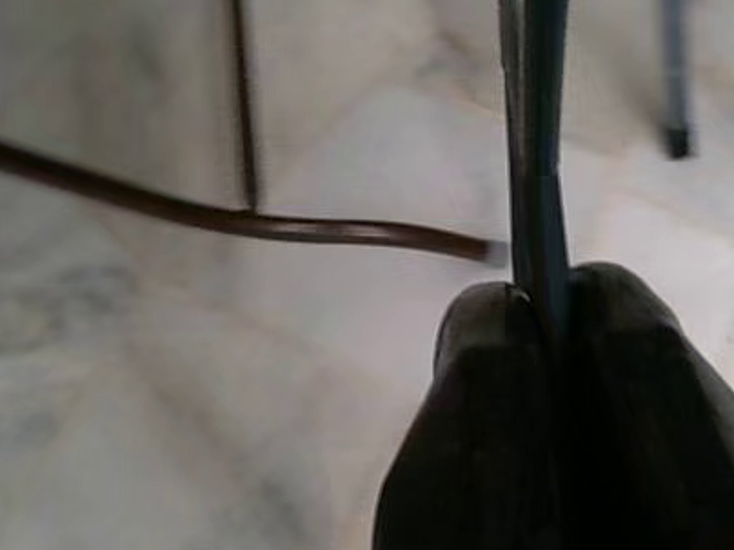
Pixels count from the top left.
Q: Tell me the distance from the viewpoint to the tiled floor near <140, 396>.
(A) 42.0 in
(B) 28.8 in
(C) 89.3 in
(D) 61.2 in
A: B
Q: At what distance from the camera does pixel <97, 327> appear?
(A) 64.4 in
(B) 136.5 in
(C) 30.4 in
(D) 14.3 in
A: C
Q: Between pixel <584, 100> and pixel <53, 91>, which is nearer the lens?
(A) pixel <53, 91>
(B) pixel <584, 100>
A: B
